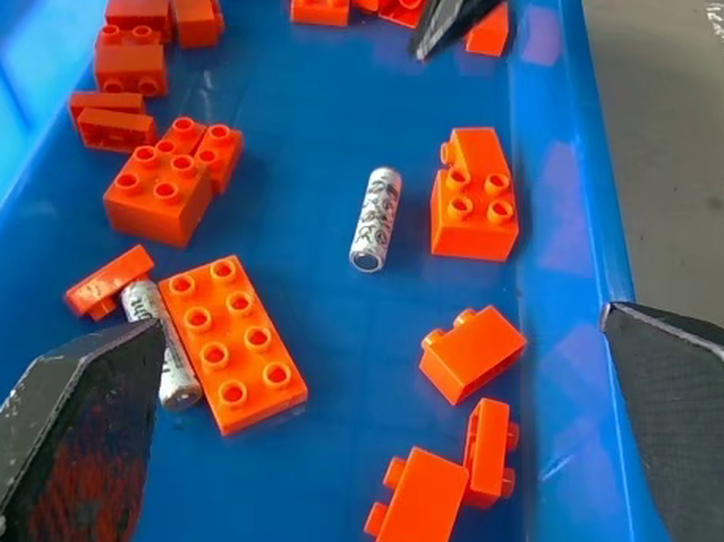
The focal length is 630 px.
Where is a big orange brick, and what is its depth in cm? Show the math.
Location: (231, 340)
Opposite edges: (190, 360), (272, 325)
Size in the image = √((272 - 190)² + (360 - 325)²) = 89 px
Real size ≈ 2.9 cm
Depth = focal length × real size / size in the image = 630 × 2.9 / 89 = 20.5 cm
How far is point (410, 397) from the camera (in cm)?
20.7
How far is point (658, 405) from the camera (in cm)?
8.5
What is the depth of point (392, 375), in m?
0.211
